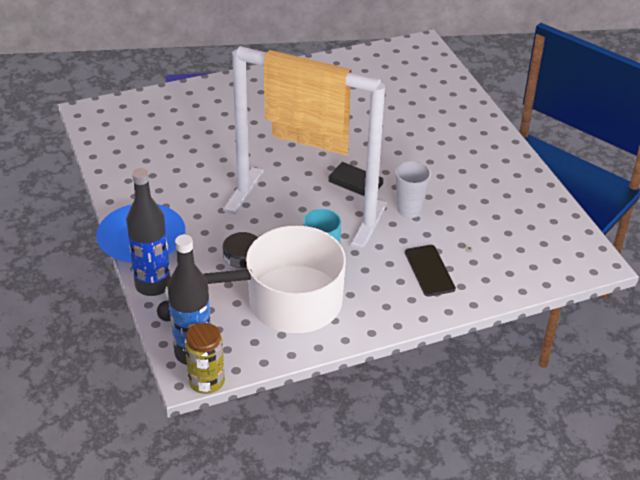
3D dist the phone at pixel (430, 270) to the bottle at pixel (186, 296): 58cm
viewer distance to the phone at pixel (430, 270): 243cm
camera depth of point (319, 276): 241cm
